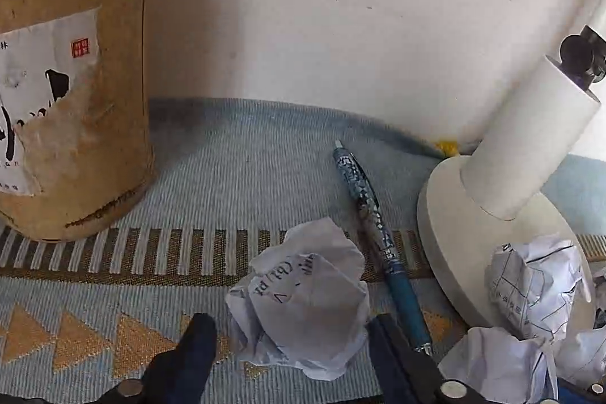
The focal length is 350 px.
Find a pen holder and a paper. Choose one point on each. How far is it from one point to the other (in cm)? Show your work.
Pen holder: pixel (39, 58), depth ≈ 7.6 cm
Paper: pixel (301, 307), depth ≈ 10.3 cm
Offset across the image ≈ 11.0 cm
Depth offset = 10.3 - 7.6 = 2.7 cm
Distance = √(offset across the image² + depth offset²) = √(11.0² + 2.7²) = 11.3 cm
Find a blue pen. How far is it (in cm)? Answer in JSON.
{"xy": [361, 192], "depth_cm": 19.0}
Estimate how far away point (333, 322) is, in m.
0.104
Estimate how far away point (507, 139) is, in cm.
16.6
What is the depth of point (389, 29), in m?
0.174
